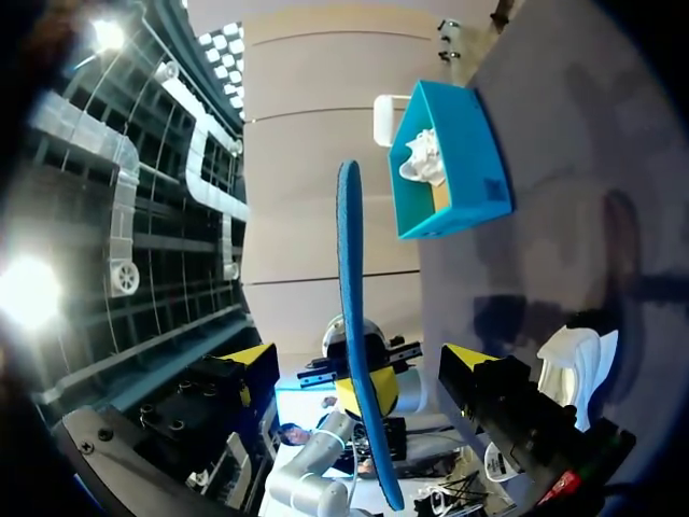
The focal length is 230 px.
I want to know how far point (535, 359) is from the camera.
0.9 feet
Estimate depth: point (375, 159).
5.8 feet
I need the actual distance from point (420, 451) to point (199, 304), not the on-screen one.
17.0 feet
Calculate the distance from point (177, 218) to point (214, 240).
4.4 feet
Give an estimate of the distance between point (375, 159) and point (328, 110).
2.0 feet
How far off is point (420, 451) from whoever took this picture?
3.6 feet
